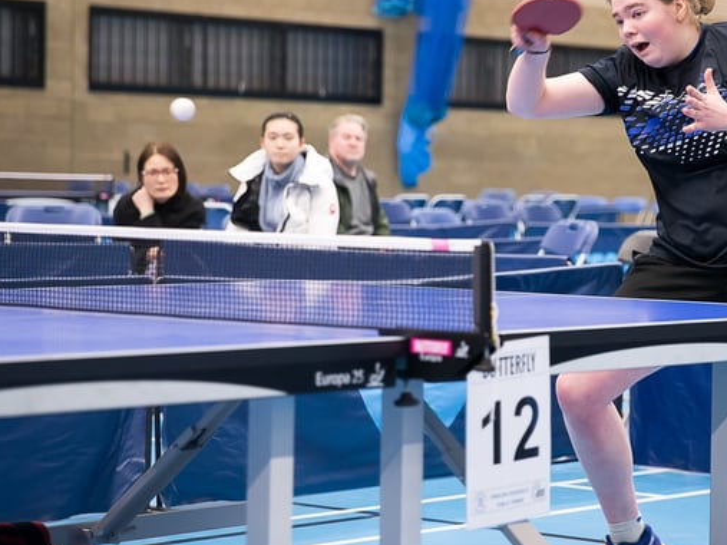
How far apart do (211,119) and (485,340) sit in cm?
1745

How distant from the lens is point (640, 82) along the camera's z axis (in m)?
3.90

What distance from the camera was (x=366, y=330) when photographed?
108 inches

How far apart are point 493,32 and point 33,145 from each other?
6999 mm

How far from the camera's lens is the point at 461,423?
6217mm

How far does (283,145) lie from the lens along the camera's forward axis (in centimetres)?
698

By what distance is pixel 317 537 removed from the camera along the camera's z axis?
17.1 feet

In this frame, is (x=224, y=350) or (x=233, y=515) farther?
(x=233, y=515)

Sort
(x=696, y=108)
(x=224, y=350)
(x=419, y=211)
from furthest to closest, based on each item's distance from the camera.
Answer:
1. (x=419, y=211)
2. (x=696, y=108)
3. (x=224, y=350)

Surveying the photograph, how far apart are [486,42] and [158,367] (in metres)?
20.4

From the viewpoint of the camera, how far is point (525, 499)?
278cm

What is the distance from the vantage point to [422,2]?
2086cm

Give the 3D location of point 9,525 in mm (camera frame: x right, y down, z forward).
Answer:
(-701, 501, 3180)

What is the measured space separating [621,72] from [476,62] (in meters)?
18.4

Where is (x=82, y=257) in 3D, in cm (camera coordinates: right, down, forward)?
(-111, -6, 635)

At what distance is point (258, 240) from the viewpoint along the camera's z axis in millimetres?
3015

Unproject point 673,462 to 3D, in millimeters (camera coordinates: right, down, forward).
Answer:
(1291, 792, 6639)

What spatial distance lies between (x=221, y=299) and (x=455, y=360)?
3.82 ft

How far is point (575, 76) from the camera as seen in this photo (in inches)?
154

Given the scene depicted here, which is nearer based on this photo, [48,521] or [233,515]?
[233,515]

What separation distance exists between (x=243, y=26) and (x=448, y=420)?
47.3 feet

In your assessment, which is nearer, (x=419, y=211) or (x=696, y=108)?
(x=696, y=108)

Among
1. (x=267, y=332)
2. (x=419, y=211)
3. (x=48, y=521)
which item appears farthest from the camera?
(x=419, y=211)
